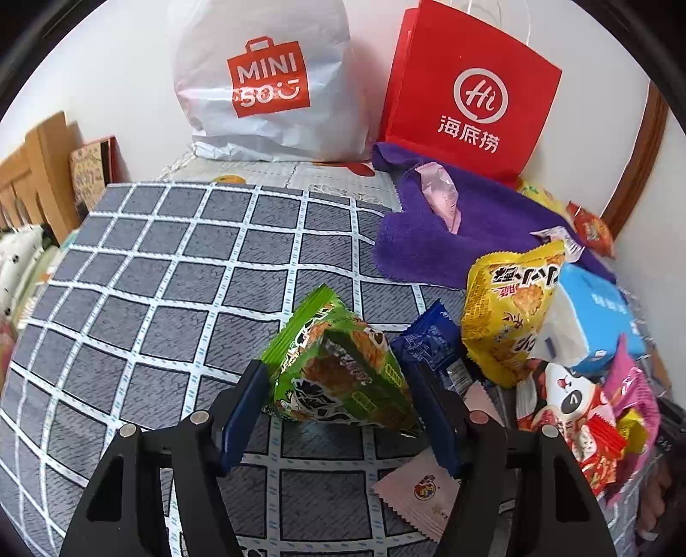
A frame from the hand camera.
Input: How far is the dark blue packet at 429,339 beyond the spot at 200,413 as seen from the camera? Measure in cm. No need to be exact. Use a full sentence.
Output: From the camera, the dark blue packet at 429,339 is more distant than the spot at 200,413 by 6 centimeters.
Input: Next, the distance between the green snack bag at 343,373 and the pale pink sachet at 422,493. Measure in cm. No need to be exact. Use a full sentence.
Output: As the crow flies, the green snack bag at 343,373 to the pale pink sachet at 422,493 is 6 centimeters.
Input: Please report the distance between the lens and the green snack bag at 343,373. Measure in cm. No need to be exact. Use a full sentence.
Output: From where the picture was taken, the green snack bag at 343,373 is about 9 centimeters away.
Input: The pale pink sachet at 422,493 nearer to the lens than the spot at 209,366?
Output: yes
